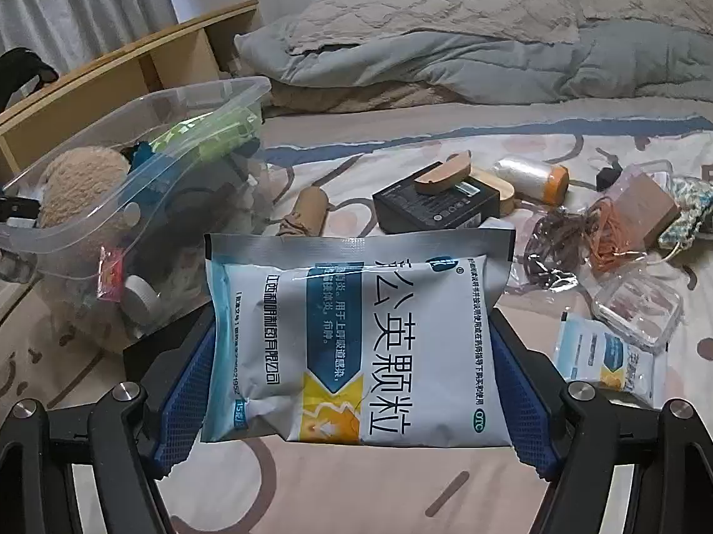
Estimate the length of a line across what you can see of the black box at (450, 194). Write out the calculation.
Real size: about 13.2 cm
Endpoints: (373, 201), (496, 191)
Size in pixels = sqrt((496 - 373)^2 + (201 - 191)^2) = 123 px
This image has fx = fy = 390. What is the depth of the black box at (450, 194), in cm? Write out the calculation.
Depth = focal length * real size / size in pixels = 390 * 13.2 / 123 = 41.9 cm
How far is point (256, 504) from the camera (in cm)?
20.4
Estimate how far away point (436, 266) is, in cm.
10.4
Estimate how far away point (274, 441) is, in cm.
24.8
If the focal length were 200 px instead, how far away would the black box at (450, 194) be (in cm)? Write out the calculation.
Depth = focal length * real size / size in pixels = 200 * 13.2 / 123 = 21.5 cm
